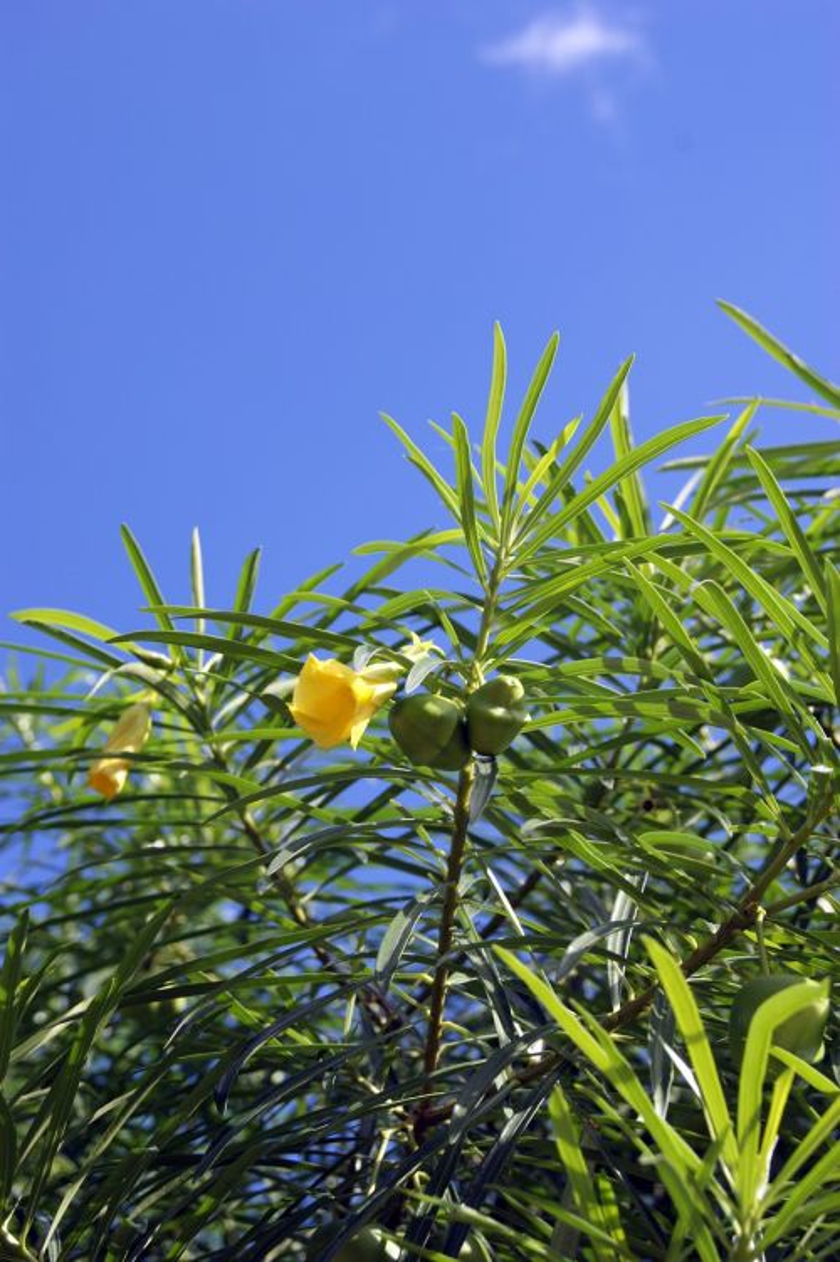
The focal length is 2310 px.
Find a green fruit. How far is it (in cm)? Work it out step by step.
Pixel: (788, 1030)
Edge pixels: (731, 1010), (825, 1022)
Apparent size = sqrt((825 - 731)^2 + (1022 - 1010)^2) = 95 px
Physical size ≈ 4.1 cm
Distance = focal length * physical size / apparent size = 2310 * 4.1 / 95 = 99.7 cm
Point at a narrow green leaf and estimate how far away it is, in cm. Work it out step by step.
Pixel: (696, 1049)
Edge pixels: (652, 938), (733, 1175)
Apparent size = sqrt((733 - 652)^2 + (1175 - 938)^2) = 250 px
Physical size ≈ 9.2 cm
Distance = focal length * physical size / apparent size = 2310 * 9.2 / 250 = 85.0 cm
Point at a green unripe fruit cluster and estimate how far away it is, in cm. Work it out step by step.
Pixel: (457, 725)
Edge pixels: (393, 738), (525, 708)
Apparent size = sqrt((525 - 393)^2 + (738 - 708)^2) = 135 px
Physical size ≈ 6.4 cm
Distance = focal length * physical size / apparent size = 2310 * 6.4 / 135 = 109.5 cm
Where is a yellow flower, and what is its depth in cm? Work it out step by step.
Pixel: (336, 701)
Edge pixels: (289, 708), (395, 691)
Apparent size = sqrt((395 - 289)^2 + (708 - 691)^2) = 107 px
Physical size ≈ 5.2 cm
Distance = focal length * physical size / apparent size = 2310 * 5.2 / 107 = 112.3 cm
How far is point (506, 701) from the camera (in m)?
1.102
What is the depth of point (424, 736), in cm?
108.7
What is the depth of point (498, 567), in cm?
120.5
